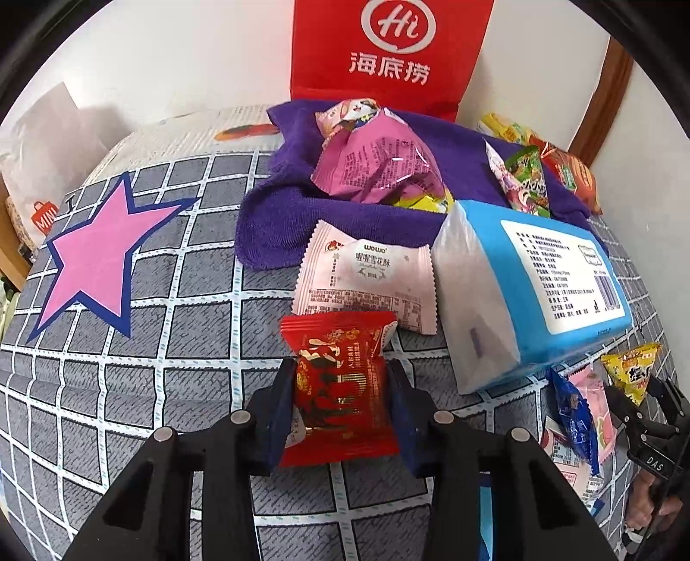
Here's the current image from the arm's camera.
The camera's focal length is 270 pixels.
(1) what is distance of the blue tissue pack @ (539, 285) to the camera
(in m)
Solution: 0.096 meters
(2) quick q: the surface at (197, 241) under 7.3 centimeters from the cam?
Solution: No
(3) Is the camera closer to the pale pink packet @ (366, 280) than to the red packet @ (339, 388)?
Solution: No
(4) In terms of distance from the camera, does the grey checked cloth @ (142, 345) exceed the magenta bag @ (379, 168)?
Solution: No
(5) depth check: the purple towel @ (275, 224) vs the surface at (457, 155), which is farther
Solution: The surface at (457, 155)
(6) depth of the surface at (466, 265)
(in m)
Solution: 0.118 meters
